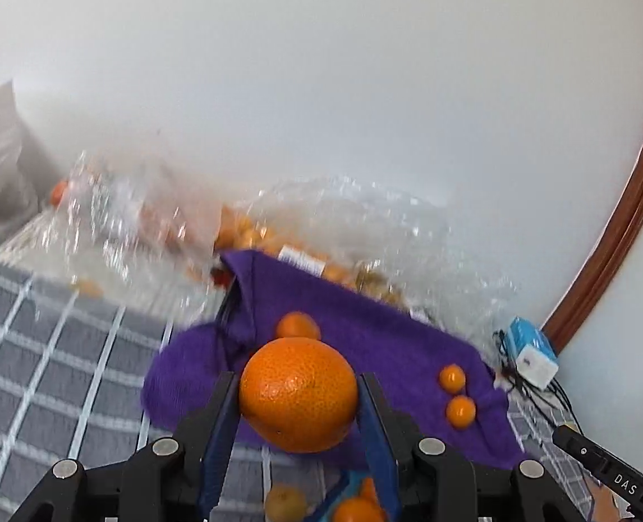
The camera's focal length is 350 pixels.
How much distance separates the camera from the spot at (266,25)? Answer in a sentence. Measured from the camera, the spot at (266,25) is 0.385 m away.
Of the spot at (441,45) and the spot at (65,476), which one is farther from the camera? Answer in a sentence. Comparing the spot at (441,45) and the spot at (65,476), the more distant object is the spot at (441,45).
What's the depth of the spot at (24,462) in this frame? Answer in a sentence. Measured from the camera, the spot at (24,462) is 0.113 m away.
Distance from the spot at (156,282) to the spot at (128,290)? Answer in a sentence. From the spot at (128,290) to the spot at (156,282) it is 0.027 m.
Give the depth of the spot at (128,290) relative to the camera. Answer in a sentence. The spot at (128,290) sits 0.262 m from the camera.
What distance separates the spot at (292,9) from the camera? Answer in a sentence. The z-distance from the camera to the spot at (292,9) is 0.377 m.
Need depth of the spot at (156,282) from the camera. Answer in a sentence. In this image, the depth of the spot at (156,282) is roughly 0.279 m.
